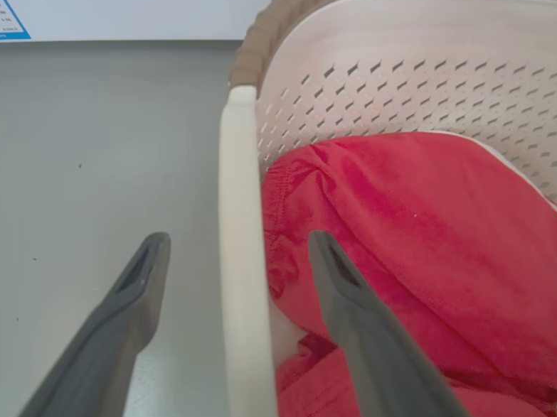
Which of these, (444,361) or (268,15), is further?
(444,361)

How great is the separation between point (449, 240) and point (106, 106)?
0.226m

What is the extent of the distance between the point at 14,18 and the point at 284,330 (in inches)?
9.73

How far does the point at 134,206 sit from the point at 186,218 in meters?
0.035

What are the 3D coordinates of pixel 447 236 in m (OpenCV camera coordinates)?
(0.082, 0.013, 0.178)

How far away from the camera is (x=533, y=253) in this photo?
187 millimetres

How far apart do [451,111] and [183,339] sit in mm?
208

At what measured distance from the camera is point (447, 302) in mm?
174

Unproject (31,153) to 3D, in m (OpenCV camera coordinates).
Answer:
(-0.164, -0.037, 0.214)

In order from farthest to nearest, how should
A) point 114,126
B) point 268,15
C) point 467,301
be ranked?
point 114,126 → point 467,301 → point 268,15

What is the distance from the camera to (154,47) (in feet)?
0.805

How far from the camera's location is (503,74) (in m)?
0.190

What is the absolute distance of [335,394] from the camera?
16.7cm

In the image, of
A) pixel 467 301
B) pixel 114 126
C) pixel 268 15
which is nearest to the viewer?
pixel 268 15

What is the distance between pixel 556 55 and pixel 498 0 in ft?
0.211

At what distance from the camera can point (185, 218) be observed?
0.224 meters

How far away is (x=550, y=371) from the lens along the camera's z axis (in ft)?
0.595

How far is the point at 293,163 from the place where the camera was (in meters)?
0.186

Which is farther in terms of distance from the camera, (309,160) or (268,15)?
(309,160)

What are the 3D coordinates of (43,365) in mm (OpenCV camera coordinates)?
(-135, 92, 191)

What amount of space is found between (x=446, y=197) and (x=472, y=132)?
0.076 meters

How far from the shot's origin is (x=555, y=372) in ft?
0.596
